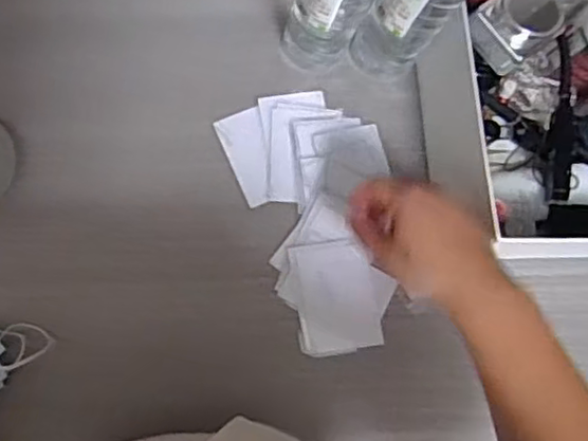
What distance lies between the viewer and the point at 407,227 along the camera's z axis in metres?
0.489

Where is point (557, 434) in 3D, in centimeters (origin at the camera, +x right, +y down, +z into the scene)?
(14.9, 12.2, 41.7)

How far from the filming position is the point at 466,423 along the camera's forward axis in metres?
0.575

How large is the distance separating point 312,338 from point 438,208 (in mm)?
181

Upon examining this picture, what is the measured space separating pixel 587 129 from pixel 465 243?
242mm

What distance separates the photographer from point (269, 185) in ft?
2.028

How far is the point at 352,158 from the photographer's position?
62.1cm

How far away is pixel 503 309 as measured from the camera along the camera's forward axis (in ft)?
1.504

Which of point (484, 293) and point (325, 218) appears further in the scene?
point (325, 218)

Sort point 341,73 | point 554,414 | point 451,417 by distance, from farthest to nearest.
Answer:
point 341,73 > point 451,417 > point 554,414

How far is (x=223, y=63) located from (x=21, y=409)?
35.6 cm

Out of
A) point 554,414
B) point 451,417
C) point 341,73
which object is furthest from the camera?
point 341,73

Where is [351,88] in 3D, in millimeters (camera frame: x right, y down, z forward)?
(55, -132, 664)

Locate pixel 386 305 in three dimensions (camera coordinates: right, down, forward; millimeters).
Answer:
(78, 73, 605)

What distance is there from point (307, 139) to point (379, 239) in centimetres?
14.8

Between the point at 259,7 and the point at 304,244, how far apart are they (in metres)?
0.232

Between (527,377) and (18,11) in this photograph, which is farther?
(18,11)

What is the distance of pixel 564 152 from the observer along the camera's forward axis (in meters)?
0.605

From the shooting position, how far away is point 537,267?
684 millimetres

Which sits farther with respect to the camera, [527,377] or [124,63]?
[124,63]

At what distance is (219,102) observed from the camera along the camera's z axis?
0.618 metres

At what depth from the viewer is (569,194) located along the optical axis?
604 mm

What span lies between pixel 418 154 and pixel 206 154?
0.663 feet
